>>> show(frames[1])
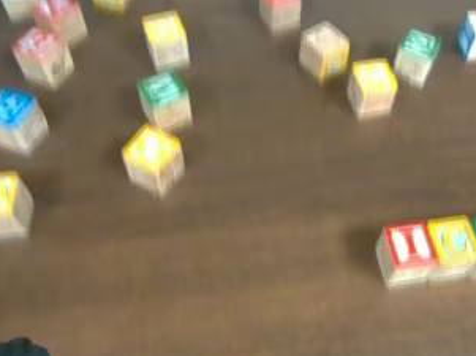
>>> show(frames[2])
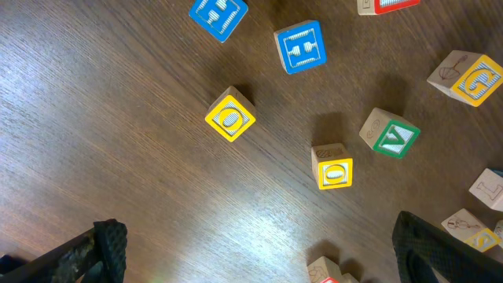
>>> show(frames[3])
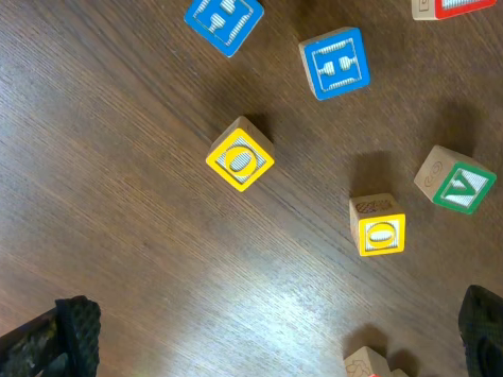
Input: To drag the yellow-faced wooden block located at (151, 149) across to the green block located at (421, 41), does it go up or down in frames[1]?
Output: Up
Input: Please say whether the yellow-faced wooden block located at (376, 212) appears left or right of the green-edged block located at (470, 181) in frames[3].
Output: Left
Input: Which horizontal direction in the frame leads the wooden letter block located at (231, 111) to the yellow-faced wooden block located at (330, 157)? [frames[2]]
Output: Right
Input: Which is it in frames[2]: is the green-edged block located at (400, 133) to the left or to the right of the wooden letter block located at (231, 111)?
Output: Right
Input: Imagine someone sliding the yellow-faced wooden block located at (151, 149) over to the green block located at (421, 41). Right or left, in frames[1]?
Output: Right
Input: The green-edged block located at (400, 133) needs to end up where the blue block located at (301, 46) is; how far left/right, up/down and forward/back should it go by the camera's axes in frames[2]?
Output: Left: 8.9 cm, up: 6.2 cm and back: 2.9 cm
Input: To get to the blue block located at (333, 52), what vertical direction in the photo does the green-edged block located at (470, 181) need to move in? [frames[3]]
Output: Up
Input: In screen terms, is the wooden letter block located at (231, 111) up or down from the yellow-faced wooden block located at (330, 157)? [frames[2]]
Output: Up
